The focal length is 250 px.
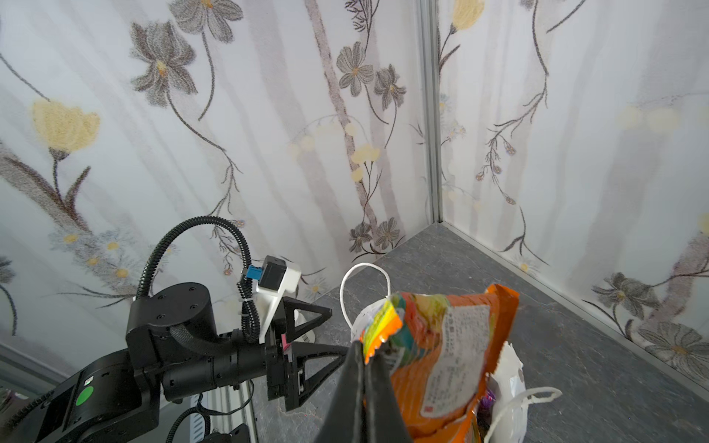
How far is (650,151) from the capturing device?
39.3 centimetres

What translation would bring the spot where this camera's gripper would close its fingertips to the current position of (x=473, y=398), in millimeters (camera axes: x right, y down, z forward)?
(53, 31, 24)

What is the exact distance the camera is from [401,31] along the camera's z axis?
598mm

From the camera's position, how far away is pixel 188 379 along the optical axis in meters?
0.279

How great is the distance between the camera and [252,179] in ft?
1.846

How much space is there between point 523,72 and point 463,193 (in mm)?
351

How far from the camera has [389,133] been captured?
2.285ft

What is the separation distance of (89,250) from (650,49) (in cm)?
95.8

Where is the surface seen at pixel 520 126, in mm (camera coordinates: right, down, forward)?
(339, -175, 545)

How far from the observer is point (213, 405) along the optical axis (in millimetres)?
581

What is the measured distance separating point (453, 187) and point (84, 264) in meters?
0.891

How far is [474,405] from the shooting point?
0.394 ft

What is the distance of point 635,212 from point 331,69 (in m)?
0.635

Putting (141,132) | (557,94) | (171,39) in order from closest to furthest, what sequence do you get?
(171,39), (141,132), (557,94)

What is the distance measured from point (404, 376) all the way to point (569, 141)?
57.0cm

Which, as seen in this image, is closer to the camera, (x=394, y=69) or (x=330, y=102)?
(x=330, y=102)

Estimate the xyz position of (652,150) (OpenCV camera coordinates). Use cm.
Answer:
(45.0, -9.1, 39.0)

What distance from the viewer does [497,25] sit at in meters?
0.496

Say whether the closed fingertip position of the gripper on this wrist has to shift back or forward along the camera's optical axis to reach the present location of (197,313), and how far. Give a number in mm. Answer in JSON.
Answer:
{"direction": "forward", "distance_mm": 166}

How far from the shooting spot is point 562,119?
47.5cm

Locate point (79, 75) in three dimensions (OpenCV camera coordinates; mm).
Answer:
(-425, -191, 373)

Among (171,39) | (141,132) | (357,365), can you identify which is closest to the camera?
(357,365)

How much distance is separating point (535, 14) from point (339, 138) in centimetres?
43.4

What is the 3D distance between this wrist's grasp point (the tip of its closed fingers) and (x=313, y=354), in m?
0.237

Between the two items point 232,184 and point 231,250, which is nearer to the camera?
point 232,184

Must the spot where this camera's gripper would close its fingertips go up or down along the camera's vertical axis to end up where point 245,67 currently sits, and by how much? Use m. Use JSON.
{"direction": "up", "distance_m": 0.308}

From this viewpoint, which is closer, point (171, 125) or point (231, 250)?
point (171, 125)
